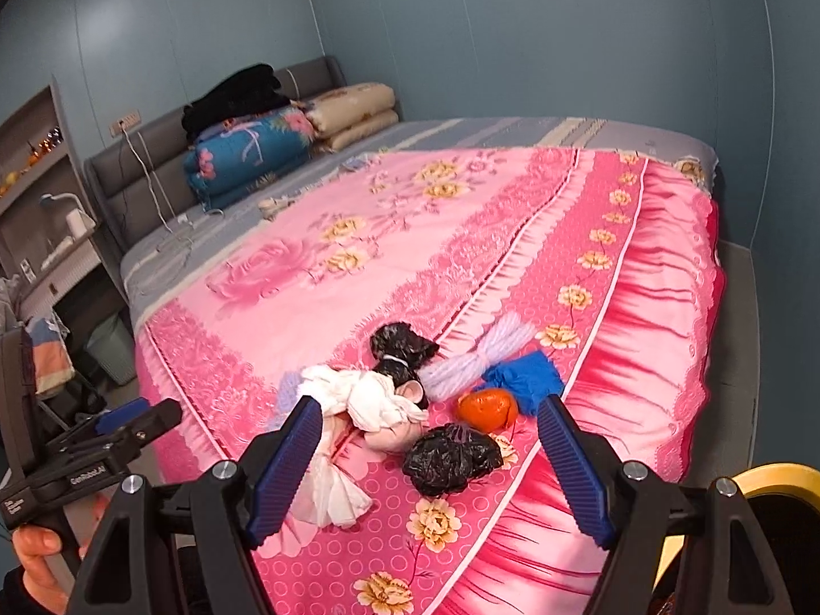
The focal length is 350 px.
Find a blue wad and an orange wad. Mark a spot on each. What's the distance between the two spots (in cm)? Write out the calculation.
Blue wad: pixel (526, 379), depth ≈ 34.3 cm
Orange wad: pixel (486, 408), depth ≈ 33.4 cm
Gap across the image ≈ 5.0 cm
Depth gap = 34.3 − 33.4 = 0.9 cm
Straight-line distance = √(gap across the image² + depth gap²) = √(5.0² + 0.9²) = 5.1 cm
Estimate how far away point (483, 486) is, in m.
0.293
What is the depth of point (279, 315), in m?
0.596
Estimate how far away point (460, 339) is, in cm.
45.9
